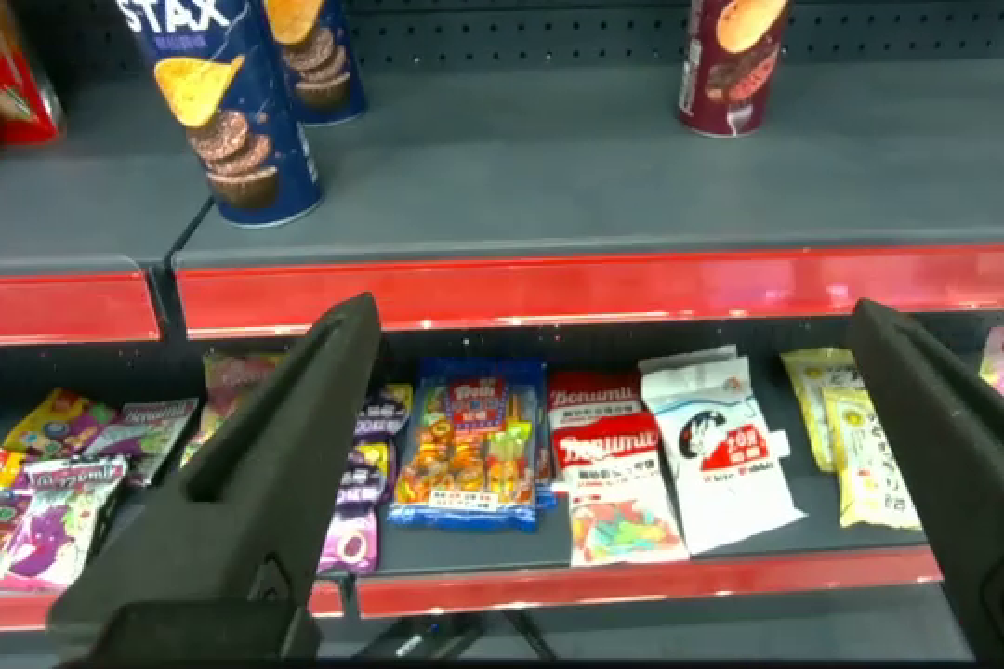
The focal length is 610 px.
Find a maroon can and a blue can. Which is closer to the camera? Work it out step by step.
Maroon can: pixel (727, 93), depth ≈ 44.8 cm
Blue can: pixel (211, 56), depth ≈ 31.6 cm
Compare the depths: 31.6 < 44.8
Answer: blue can
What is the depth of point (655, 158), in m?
0.44
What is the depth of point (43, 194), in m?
0.42
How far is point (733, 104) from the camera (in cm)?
45.3
